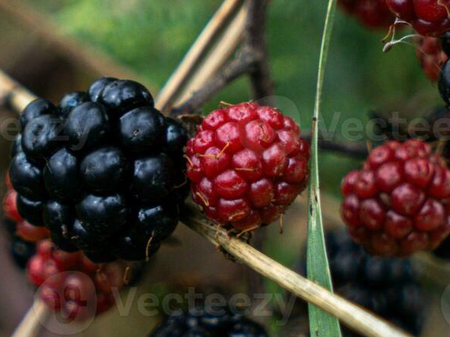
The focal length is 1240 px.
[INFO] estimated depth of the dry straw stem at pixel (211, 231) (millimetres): 135
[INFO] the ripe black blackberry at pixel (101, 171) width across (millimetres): 18
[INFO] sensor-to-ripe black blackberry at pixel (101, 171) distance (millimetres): 124
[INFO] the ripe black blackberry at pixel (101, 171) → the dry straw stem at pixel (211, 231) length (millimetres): 17
